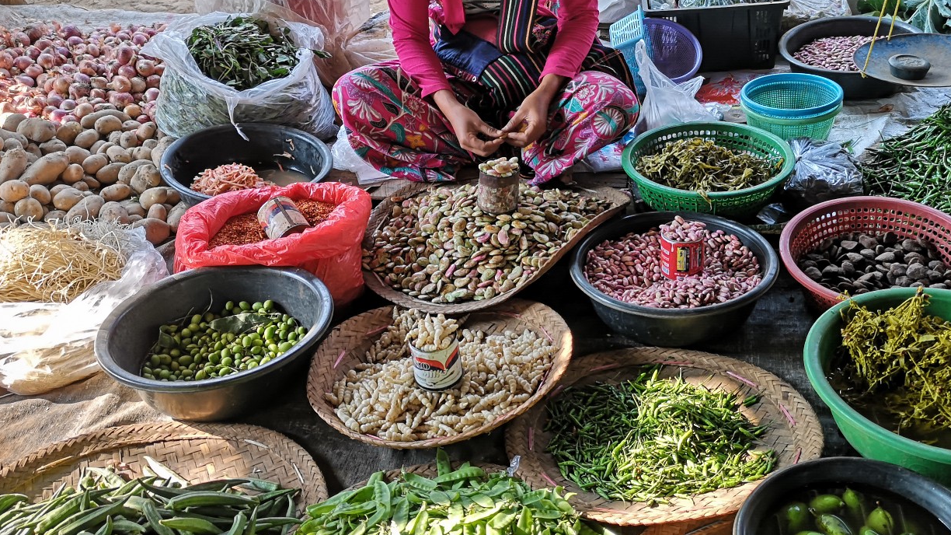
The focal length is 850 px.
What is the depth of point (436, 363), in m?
2.123
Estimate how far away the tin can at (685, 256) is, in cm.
244.1
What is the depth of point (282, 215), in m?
2.609
